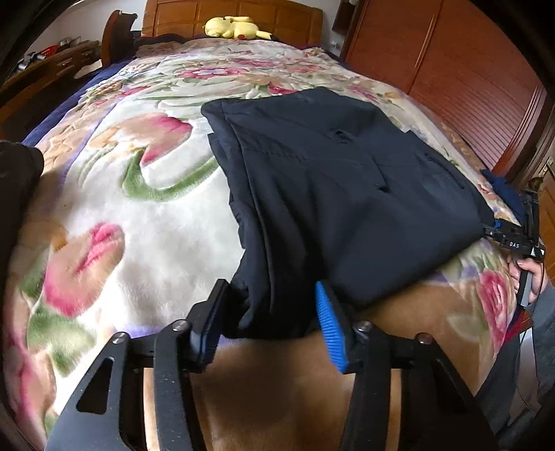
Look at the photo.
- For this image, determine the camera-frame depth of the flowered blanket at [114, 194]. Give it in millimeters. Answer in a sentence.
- The flowered blanket at [114, 194] is at a depth of 152 mm.
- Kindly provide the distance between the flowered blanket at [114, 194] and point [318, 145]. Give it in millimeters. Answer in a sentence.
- The segment joining the flowered blanket at [114, 194] and point [318, 145] has a length of 198 mm.
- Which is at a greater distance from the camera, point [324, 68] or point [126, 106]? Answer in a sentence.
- Of point [324, 68] and point [126, 106], the camera is farther from point [324, 68].
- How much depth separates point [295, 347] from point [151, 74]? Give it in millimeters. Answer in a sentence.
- Relative to the camera, point [151, 74] is deeper than point [295, 347] by 328 mm.
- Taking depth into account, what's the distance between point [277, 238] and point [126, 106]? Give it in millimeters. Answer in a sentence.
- In the real scene, point [277, 238] and point [126, 106] are separated by 385 mm, point to point.
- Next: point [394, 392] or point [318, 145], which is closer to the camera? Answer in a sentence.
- Of point [394, 392] and point [318, 145], the shallower in depth is point [394, 392].
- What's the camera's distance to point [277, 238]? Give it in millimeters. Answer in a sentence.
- The distance from the camera to point [277, 238] comes out to 117 mm.
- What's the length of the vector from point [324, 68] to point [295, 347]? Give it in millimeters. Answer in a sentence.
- Measured in 3D, the distance from point [324, 68] to point [295, 347] is 1129 mm.
